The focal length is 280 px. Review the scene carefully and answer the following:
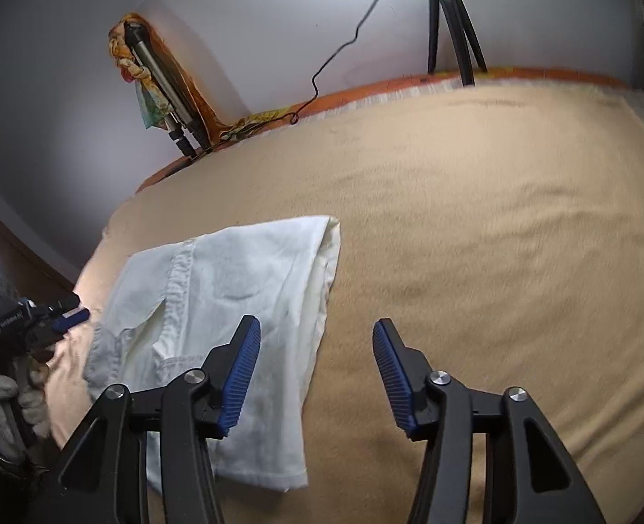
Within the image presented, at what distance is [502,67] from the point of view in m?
0.296

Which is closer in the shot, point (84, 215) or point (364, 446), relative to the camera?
point (364, 446)

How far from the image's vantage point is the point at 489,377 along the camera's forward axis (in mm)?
120

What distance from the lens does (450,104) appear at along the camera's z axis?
26.2 cm

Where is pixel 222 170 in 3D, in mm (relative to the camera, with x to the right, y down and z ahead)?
(-147, -134, 376)

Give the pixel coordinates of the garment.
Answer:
(231, 320)

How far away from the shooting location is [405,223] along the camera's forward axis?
0.645 feet

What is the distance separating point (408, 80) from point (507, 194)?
0.947 ft

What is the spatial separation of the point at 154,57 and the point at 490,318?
55.8 cm

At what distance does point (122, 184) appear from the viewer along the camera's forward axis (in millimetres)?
638

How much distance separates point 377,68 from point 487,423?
18.33 inches

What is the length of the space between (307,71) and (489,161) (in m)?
0.334

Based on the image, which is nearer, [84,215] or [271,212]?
[271,212]

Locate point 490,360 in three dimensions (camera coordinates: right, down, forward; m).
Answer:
(0.092, 0.054, 0.125)

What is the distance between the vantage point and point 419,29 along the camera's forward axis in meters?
0.287

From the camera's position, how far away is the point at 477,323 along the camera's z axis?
0.139 m

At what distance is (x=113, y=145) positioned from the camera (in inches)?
20.34

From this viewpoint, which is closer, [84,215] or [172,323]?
[172,323]
